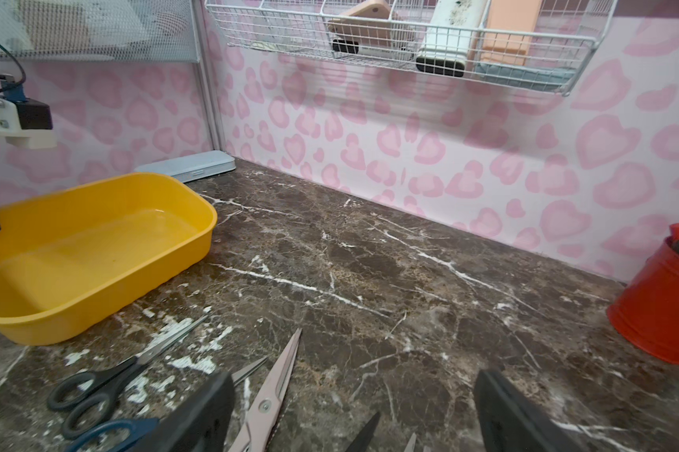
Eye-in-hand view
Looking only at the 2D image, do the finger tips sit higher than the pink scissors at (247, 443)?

Yes.

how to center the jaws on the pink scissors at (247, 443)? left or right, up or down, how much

Shift it 9.0 cm left and 16.1 cm down.

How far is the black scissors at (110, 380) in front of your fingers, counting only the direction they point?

10.5 cm in the pointing direction.

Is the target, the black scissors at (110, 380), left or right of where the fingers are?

It's left for the black scissors at (110, 380).

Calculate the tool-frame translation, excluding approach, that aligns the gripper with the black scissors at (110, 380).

Move the gripper 23.3 cm left and 14.2 cm down.

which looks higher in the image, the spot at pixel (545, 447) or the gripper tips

The gripper tips are higher in the image.

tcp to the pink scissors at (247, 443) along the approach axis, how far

Around 6.5 cm to go.

